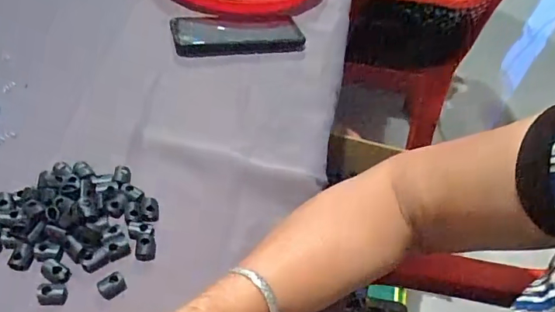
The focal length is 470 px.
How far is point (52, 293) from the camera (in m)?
0.352
